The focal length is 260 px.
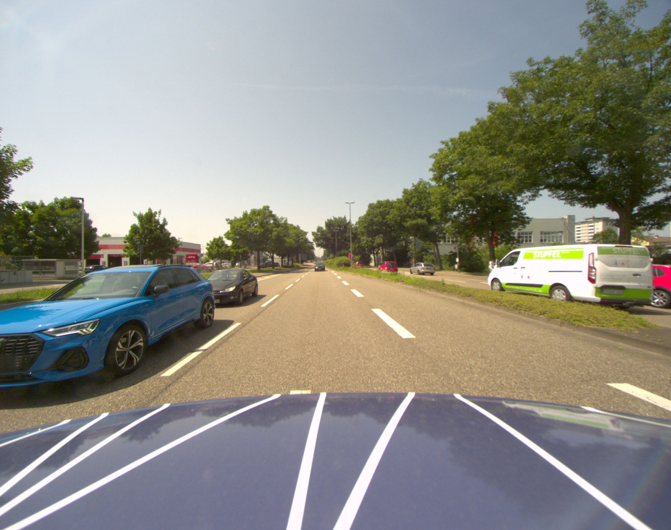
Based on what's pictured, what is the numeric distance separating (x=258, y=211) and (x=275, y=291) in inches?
1075

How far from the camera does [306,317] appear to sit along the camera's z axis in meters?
7.84

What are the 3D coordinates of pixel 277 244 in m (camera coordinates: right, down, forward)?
(-10.41, -3.63, 45.93)

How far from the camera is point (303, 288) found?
1652 cm

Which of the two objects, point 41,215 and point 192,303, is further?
point 41,215

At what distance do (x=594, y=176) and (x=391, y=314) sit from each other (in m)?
17.9

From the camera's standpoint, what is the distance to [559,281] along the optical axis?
27.8ft

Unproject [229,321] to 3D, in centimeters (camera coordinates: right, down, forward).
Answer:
(-315, 167, 757)

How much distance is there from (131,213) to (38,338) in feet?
117

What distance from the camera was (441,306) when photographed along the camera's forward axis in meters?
9.19

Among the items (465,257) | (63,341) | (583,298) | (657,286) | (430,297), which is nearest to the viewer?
(63,341)

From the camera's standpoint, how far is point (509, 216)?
23575 millimetres

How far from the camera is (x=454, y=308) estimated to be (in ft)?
28.8

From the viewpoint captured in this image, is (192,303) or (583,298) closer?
(192,303)

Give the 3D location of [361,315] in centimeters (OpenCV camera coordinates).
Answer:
(76, 154, 806)

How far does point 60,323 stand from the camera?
3239 mm

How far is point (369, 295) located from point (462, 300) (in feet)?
13.8

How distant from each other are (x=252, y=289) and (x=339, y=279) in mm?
12350

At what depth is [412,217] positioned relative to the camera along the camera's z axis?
1750 inches

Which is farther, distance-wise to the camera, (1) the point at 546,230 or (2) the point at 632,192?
(1) the point at 546,230

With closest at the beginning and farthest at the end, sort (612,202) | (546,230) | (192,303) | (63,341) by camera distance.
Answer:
(63,341)
(192,303)
(612,202)
(546,230)

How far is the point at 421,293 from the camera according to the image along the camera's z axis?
12637mm

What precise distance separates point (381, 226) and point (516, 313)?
5339cm
